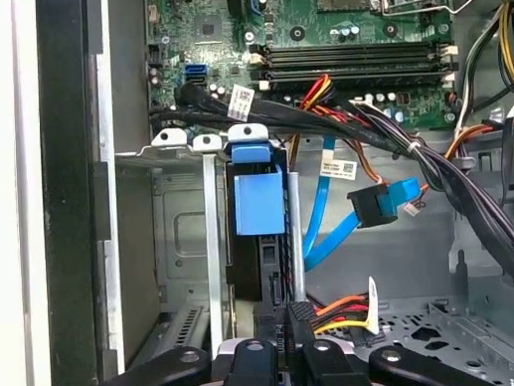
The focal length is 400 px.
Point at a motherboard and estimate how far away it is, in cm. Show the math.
Location: (263, 9)
Opposite edges: (147, 27), (451, 27)
Size in pixels = 451 − 147 = 304 px
Real size ≈ 24.3 cm
Distance = focal length × real size / size in pixels = 400 × 24.3 / 304 = 32.0 cm
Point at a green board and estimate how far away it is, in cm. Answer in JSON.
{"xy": [195, 30], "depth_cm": 31.3}
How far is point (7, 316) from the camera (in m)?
0.327
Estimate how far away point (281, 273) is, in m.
0.178
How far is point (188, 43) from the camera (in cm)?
31.3
